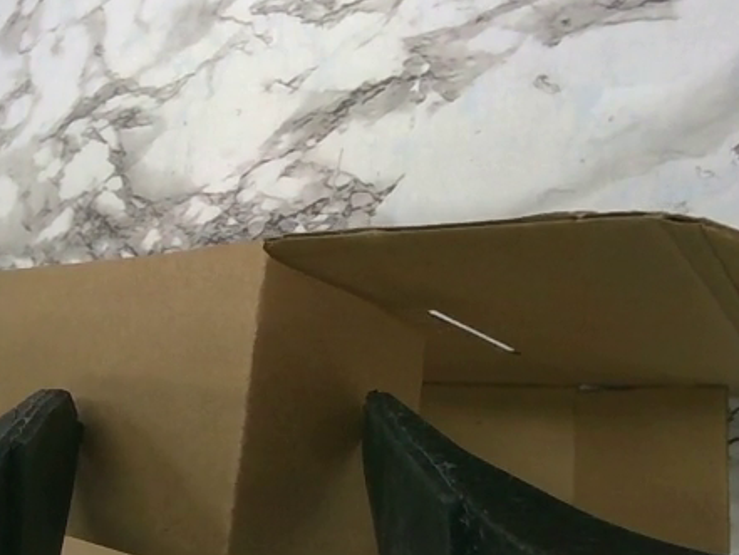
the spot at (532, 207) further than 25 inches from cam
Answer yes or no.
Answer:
No
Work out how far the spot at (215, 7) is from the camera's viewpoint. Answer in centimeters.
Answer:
44.7 centimeters, roughly.
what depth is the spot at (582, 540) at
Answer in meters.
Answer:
0.076 meters from the camera.
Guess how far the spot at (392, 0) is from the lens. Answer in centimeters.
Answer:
Estimated at 37.3 centimeters.
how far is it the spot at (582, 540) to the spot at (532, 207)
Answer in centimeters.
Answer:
Straight line: 24.0 centimeters.
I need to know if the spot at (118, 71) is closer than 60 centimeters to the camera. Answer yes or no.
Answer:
Yes
